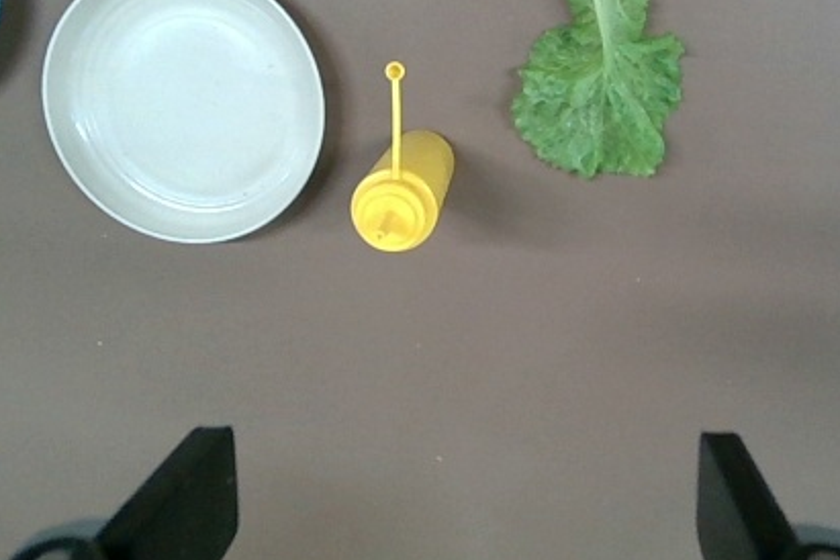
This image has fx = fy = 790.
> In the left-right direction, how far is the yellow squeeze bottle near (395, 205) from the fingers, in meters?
0.057 m left
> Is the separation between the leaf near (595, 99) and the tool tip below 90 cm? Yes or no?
yes
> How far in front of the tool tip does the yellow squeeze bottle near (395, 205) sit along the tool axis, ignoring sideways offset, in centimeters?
26.4 cm
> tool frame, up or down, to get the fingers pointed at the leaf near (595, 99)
up
